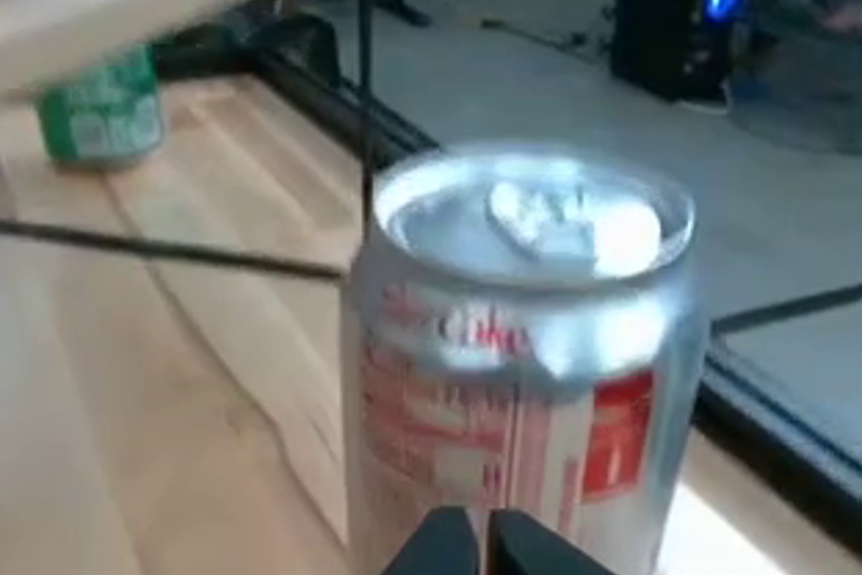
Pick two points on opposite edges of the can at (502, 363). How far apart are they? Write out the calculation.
Physical size ≈ 6.1 cm
Endpoints: (342, 357), (701, 371)
Size in the image = sqrt((701 - 342)^2 + (371 - 357)^2) = 359 px
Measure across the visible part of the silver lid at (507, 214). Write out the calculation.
Physical size ≈ 5.3 cm
Endpoints: (377, 214), (692, 214)
Size in the image = 692 - 377 = 315 px
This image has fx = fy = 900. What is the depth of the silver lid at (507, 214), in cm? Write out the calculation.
Depth = focal length * physical size / size in the image = 900 * 5.3 / 315 = 15.1 cm
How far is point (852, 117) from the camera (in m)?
2.884
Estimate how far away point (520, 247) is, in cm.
14.3
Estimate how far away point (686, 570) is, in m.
0.250
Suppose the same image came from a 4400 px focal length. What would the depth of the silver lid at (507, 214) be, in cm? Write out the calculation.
Depth = focal length * physical size / size in the image = 4400 * 5.3 / 315 = 74.0 cm
